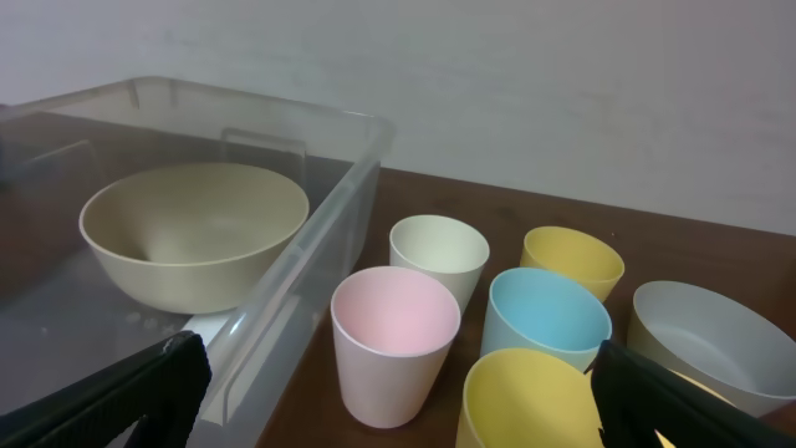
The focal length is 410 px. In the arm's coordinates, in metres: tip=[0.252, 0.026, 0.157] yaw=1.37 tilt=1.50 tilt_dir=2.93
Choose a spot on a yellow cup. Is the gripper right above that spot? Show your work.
Yellow cup: pixel (562, 250)
Where the gripper would land: below the image
Error right in the image ≈ 0.154 m
Error up in the image ≈ 0.230 m
Image right, in the arm's axes = (cos(yaw), sin(yaw)) = (cos(1.37), sin(1.37)) = (0.199, 0.980)
Image up, in the arm's axes = (-sin(yaw), cos(yaw)) = (-0.980, 0.199)
Move = error right × image right + error up × image up = 0.154 × (0.199, 0.980) + 0.230 × (-0.980, 0.199) = (-0.195, 0.197) m
Target = tip + move = (0.252, 0.026) + (-0.195, 0.197) = (0.057, 0.223) m
Distance to move = √((-0.195)² + 0.197²) = 0.277 m
Lined up (within 0.02 m)? 0.277 ≥ 0.02, so no
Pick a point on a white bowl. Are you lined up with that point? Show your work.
White bowl: pixel (189, 225)
Where the gripper would land: below the image
Error right in the image ≈ -0.185 m
Error up in the image ≈ 0.262 m
Image right, in the arm's axes = (cos(yaw), sin(yaw)) = (cos(1.37), sin(1.37)) = (0.199, 0.980)
Image up, in the arm's axes = (-sin(yaw), cos(yaw)) = (-0.980, 0.199)
Move = error right × image right + error up × image up = -0.185 × (0.199, 0.980) + 0.262 × (-0.980, 0.199) = (-0.294, -0.129) m
Target = tip + move = (0.252, 0.026) + (-0.294, -0.129) = (-0.042, -0.103) m
Distance to move = √((-0.294)² + (-0.129)²) = 0.321 m
Lined up (within 0.02 m)? 0.321 ≥ 0.02, so no
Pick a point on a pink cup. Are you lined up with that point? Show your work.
Pink cup: pixel (396, 317)
Where the gripper would land: below the image
Error right in the image ≈ 0.009 m
Error up in the image ≈ 0.150 m
Image right, in the arm's axes = (cos(yaw), sin(yaw)) = (cos(1.37), sin(1.37)) = (0.199, 0.980)
Image up, in the arm's axes = (-sin(yaw), cos(yaw)) = (-0.980, 0.199)
Move = error right × image right + error up × image up = 0.009 × (0.199, 0.980) + 0.150 × (-0.980, 0.199) = (-0.145, 0.039) m
Target = tip + move = (0.252, 0.026) + (-0.145, 0.039) = (0.107, 0.065) m
Distance to move = √((-0.145)² + 0.039²) = 0.150 m
Lined up (within 0.02 m)? 0.150 ≥ 0.02, so no
